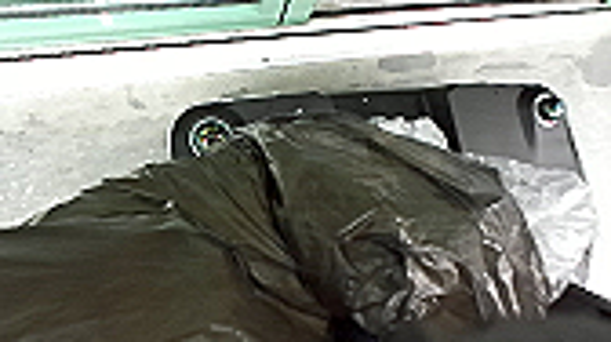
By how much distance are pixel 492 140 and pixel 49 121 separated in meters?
0.849

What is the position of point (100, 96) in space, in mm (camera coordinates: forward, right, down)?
(703, -438, -160)

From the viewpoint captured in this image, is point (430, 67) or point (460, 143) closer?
point (460, 143)

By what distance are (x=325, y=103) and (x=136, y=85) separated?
0.451m

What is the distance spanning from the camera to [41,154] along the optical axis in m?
0.674

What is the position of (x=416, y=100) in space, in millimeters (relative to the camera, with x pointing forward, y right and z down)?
(580, 195, -125)

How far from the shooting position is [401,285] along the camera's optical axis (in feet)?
0.412

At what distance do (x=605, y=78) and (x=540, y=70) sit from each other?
0.162m

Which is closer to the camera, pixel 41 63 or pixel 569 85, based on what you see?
pixel 41 63

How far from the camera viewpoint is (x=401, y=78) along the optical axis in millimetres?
847

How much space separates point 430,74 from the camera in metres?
0.866

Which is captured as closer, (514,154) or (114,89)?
(514,154)

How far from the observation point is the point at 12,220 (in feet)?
2.149

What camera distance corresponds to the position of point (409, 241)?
0.425ft

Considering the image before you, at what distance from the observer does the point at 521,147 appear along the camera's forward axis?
544 millimetres

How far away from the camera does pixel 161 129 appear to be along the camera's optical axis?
0.717 meters

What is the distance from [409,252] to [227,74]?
0.707 m

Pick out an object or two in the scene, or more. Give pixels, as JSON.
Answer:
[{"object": "trash bag", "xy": [300, 209]}]
